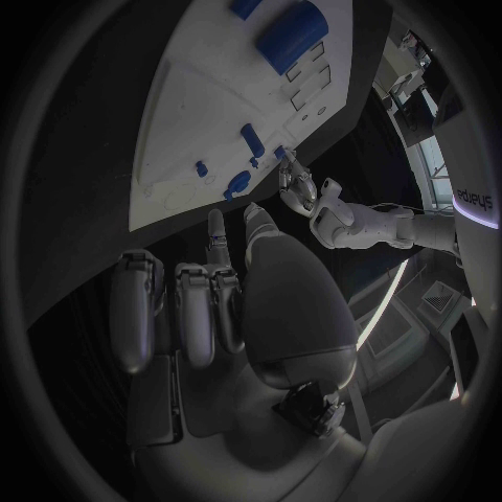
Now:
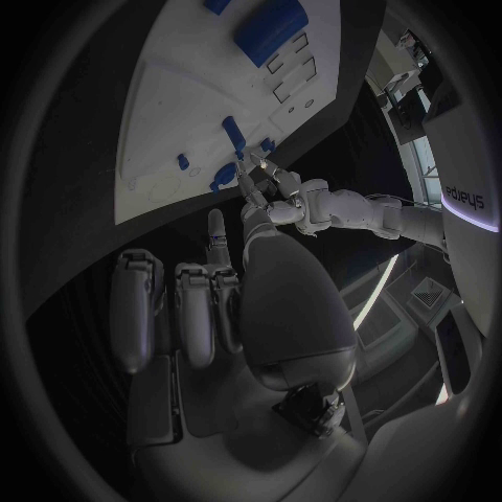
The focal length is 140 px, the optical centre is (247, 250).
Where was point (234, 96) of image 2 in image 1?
[253, 104]
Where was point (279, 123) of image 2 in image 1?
[293, 131]
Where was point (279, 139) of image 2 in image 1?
[292, 147]
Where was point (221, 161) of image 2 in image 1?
[236, 169]
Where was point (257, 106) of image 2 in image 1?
[274, 114]
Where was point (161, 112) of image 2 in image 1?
[183, 116]
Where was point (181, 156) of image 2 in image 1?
[199, 163]
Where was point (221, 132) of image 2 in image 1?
[239, 139]
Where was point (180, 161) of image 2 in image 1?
[198, 168]
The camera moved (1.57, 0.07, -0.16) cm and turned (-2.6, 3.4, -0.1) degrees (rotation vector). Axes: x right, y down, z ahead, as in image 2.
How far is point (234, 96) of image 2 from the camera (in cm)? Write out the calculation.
In image 1: (253, 104)
Lens distortion: too large to triangulate
Depth by eye ≈ 13.5 cm
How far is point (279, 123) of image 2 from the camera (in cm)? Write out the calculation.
In image 1: (293, 131)
Lens distortion: too large to triangulate
Depth by eye ≈ 24.5 cm
